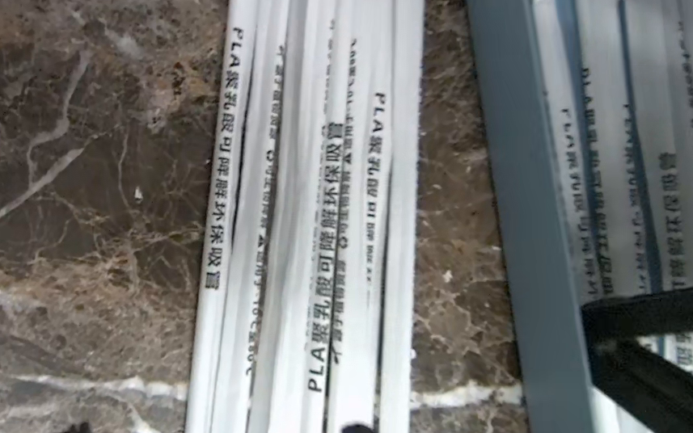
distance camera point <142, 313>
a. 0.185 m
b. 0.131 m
a
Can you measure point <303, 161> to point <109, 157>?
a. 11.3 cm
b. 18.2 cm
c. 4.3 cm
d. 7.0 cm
d
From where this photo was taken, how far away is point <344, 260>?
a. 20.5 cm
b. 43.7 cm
a
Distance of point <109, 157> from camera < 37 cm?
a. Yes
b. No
a
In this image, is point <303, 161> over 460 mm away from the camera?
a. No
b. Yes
a
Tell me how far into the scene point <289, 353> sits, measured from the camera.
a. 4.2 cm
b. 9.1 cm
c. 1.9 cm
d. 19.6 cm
d
